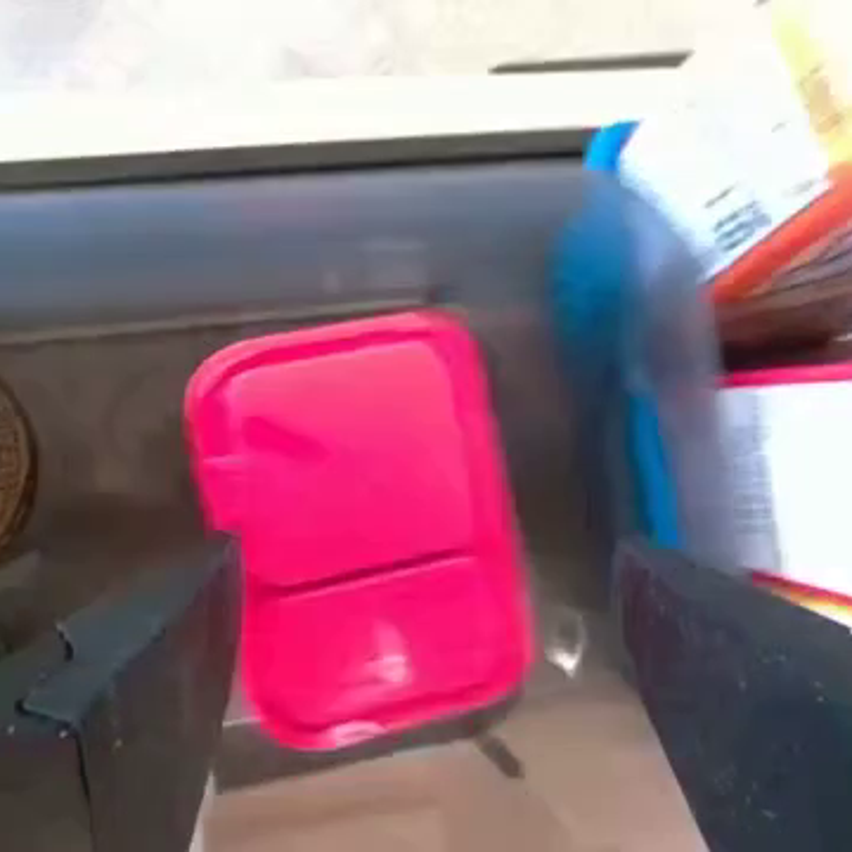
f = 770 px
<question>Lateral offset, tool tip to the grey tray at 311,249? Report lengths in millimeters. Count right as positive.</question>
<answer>-24</answer>
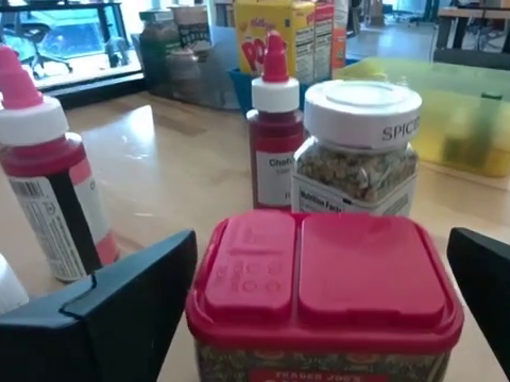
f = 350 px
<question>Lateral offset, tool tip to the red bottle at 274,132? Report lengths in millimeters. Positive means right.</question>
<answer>-25</answer>
